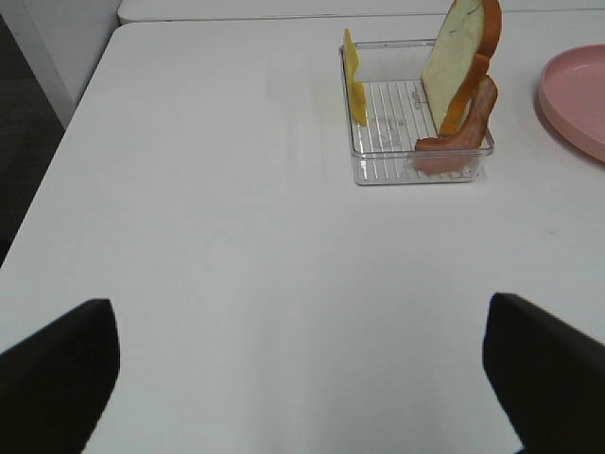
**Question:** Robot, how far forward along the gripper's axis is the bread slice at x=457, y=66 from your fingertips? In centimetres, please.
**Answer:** 39.7 centimetres in the pointing direction.

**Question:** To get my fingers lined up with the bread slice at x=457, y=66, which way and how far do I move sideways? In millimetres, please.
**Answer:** That's 166 millimetres to the right.

